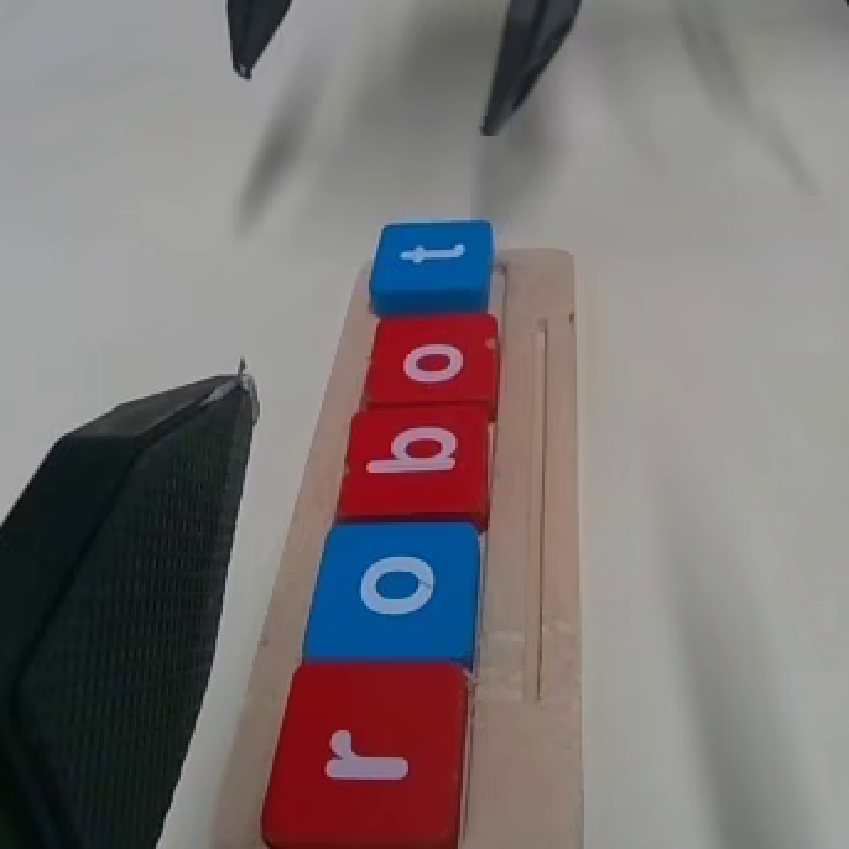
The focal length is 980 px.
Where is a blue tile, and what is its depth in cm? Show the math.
Location: (397, 585)
Edge pixels: (315, 587), (476, 595)
Span in the image = √((476 - 315)² + (595 - 587)²) = 161 px
Actual span ≈ 3.1 cm
Depth = focal length × actual span / span in the image = 980 × 3.1 / 161 = 18.9 cm
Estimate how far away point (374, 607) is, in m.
0.18
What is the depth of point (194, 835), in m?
0.16
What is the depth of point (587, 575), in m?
0.20
